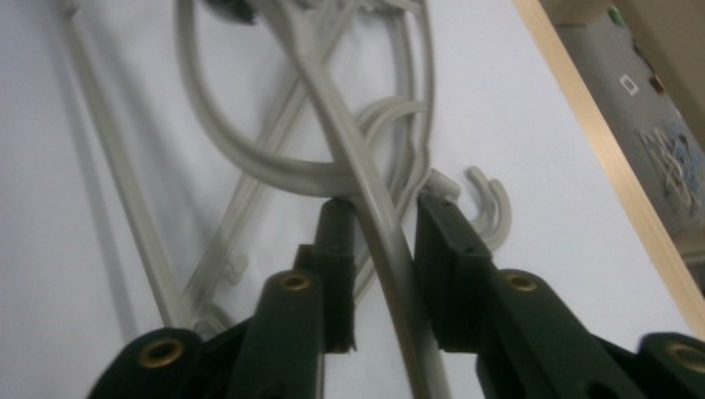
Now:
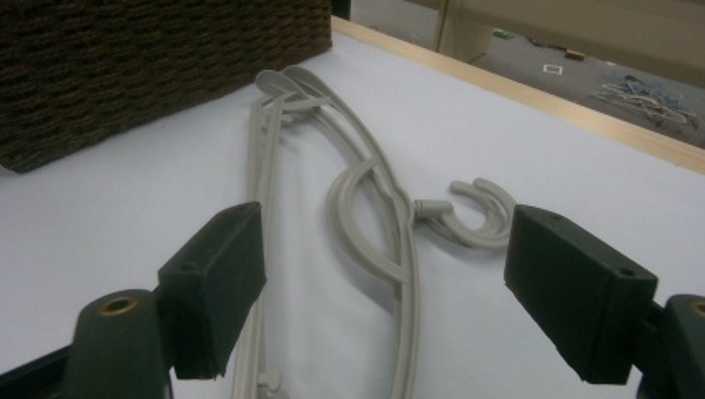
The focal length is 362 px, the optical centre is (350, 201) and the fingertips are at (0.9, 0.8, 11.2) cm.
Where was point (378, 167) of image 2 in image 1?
[421, 114]
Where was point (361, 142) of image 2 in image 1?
[421, 76]
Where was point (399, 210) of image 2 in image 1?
[416, 168]
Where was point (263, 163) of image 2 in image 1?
[323, 42]
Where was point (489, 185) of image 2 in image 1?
[501, 192]
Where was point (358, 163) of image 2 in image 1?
[406, 98]
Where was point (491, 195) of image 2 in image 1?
[496, 200]
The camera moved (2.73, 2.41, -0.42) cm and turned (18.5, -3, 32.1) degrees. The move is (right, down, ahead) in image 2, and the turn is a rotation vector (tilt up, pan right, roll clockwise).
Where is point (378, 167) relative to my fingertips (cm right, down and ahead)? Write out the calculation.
Match in image 1: (421, 114)
Lens distortion: small
Corrected for the turn = (421, 114) rotated by (-18.5, 3, -32.1) degrees = (413, 198)
Disparity in x = 413 - 378 = 35 px
Pixels from centre = 413 - 350 = 63 px
Depth = (focal length · move right - pixels from centre · move ahead) / disparity = (362 · 2.73 - 63 · (-0.42)) / 35 = (988.26 - (-26.46)) / 35 = 1014.72 / 35 = 29.0 cm
Right of the camera = (x - centre x) · depth / focal length = (378 - 350) · 29.0 / 362 = 2.2 cm
Down from the camera = (y - centre y) · depth / focal length = (167 - 201) · 29.0 / 362 = -2.7 cm
Offset = (right, down, depth) - fingertips = (2.2, -2.7, 29.0) - (0.9, 0.8, 11.2) = (1.3, -3.5, 17.8) cm
Between the fingers? no
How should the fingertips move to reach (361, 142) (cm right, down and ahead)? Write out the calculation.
Match in image 1: (421, 76)
Lens distortion: small
Corrected for the turn = (421, 76) rotated by (-18.5, 3, -32.1) degrees = (392, 169)
Disparity in x = 392 - 361 = 31 px
Pixels from centre = 392 - 350 = 42 px
Depth = (focal length · move right - pixels from centre · move ahead) / disparity = (362 · 2.73 - 42 · (-0.42)) / 31 = (988.26 - (-17.64)) / 31 = 1005.9 / 31 = 32.4 cm
Right of the camera = (x - centre x) · depth / focal length = (361 - 350) · 32.4 / 362 = 1.0 cm
Down from the camera = (y - centre y) · depth / focal length = (142 - 201) · 32.4 / 362 = -5.3 cm
Offset = (right, down, depth) - fingertips = (1.0, -5.3, 32.4) - (0.9, 0.8, 11.2) = (0.1, -6.1, 21.2) cm
Between the fingers? no
